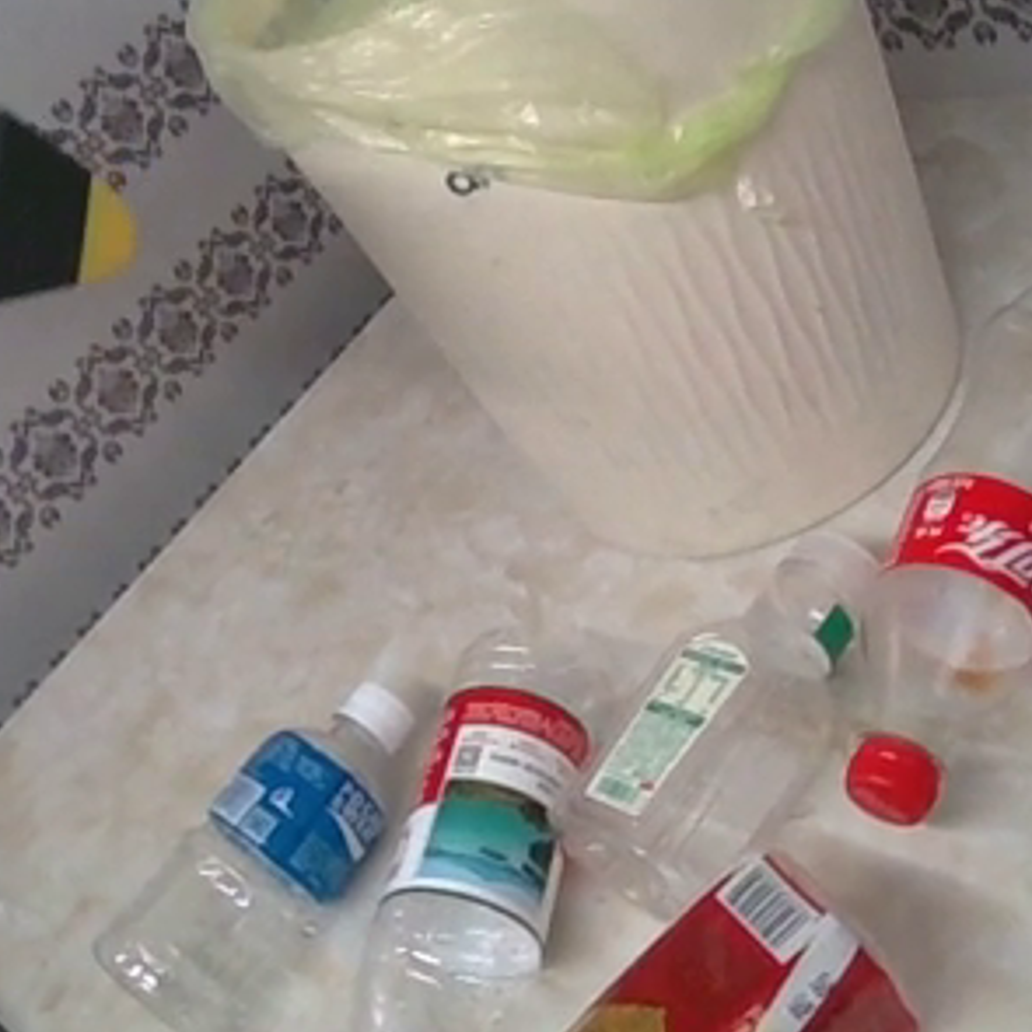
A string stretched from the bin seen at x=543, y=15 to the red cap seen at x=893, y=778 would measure 27.7 cm.
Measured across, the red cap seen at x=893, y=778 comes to 3.0 cm.
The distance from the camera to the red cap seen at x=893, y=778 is 46.0 cm.
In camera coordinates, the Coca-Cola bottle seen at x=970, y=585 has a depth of 48.9 cm.
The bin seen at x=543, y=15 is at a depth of 44.3 cm.
